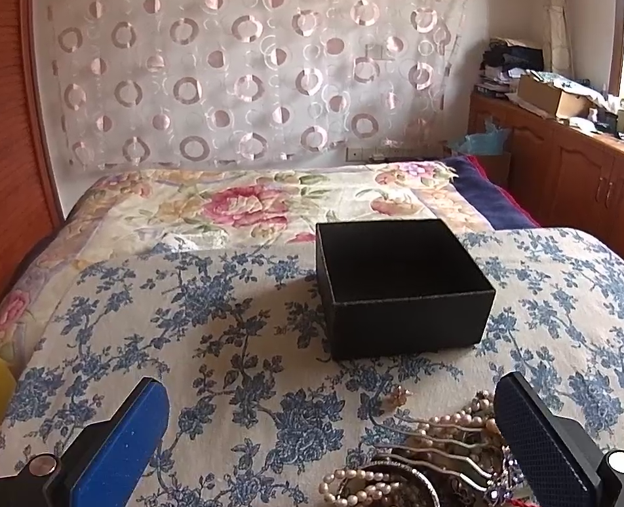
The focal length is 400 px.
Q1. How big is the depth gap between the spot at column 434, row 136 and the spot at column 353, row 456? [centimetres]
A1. I'd say 197 centimetres.

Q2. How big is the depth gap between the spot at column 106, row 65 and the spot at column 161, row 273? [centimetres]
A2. I'd say 134 centimetres.

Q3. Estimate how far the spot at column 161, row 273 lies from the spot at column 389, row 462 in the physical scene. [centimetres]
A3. Approximately 31 centimetres.

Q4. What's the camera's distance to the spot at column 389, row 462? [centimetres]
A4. Approximately 21 centimetres.

